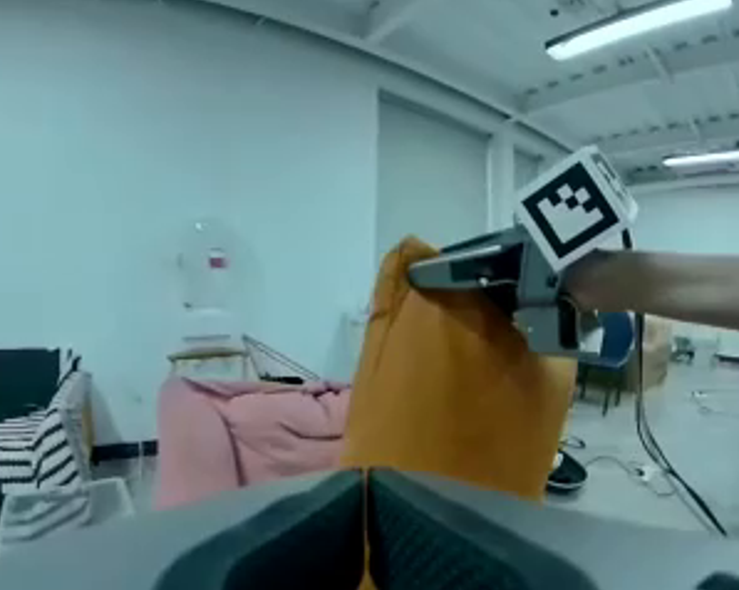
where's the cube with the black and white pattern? it's on top of the gripper that's holding the orange fabric.
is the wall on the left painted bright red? no, it's a pale blue
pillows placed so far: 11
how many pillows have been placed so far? 11 pillows
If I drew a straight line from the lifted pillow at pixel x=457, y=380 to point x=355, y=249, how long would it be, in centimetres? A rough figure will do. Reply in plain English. In the real scene, the lifted pillow at pixel x=457, y=380 and point x=355, y=249 are separated by 227 centimeters, point to point.
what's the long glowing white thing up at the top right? a ceiling light
